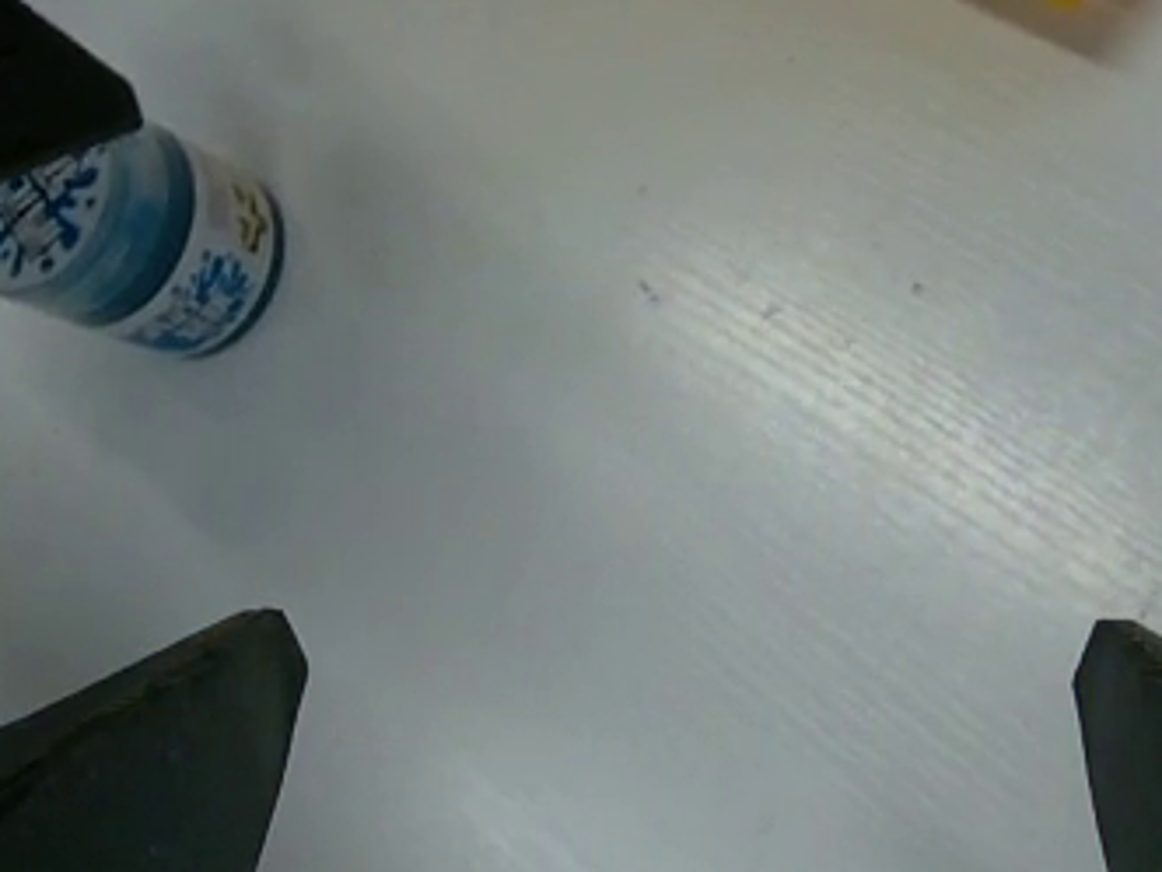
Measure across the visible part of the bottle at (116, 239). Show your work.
Actual span ≈ 6.3 cm
Edge pixels: (86, 329), (155, 123)
Span in pixels = √((155 − 86)² + (329 − 123)²) = 217 px
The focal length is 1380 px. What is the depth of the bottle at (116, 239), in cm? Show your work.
Depth = focal length × actual span ÷ span in pixels = 1380 × 6.3 ÷ 217 = 40.1 cm
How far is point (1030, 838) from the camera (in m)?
0.326
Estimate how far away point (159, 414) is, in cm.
44.3
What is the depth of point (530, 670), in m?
0.380
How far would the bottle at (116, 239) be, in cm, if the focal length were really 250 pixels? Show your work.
Depth = focal length × actual span ÷ span in pixels = 250 × 6.3 ÷ 217 = 7.3 cm
